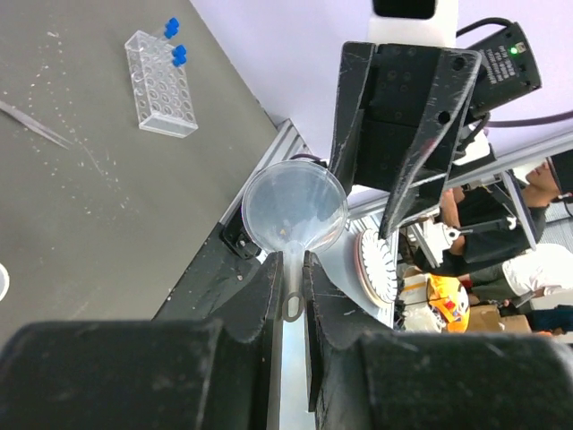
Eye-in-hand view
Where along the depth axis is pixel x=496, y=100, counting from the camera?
Maybe 27.5 cm.
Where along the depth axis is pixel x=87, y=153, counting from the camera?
Maybe 40.3 cm.
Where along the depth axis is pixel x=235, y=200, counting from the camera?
Maybe 59.6 cm.
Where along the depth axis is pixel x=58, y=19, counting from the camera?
Maybe 42.4 cm.
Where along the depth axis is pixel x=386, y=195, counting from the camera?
Maybe 89.5 cm.
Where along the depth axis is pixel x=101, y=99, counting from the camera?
Maybe 43.9 cm.
